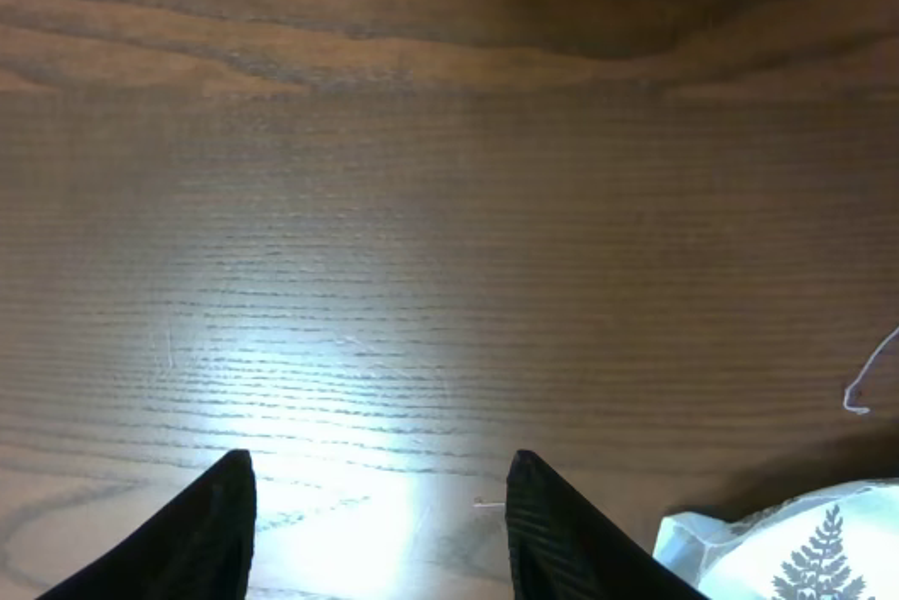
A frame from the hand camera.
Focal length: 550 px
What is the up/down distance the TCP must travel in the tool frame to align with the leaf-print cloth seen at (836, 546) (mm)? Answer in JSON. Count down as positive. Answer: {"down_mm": 126}
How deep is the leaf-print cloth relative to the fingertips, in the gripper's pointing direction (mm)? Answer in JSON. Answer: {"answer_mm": 98}
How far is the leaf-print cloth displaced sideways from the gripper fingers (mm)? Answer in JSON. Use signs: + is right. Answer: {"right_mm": 195}
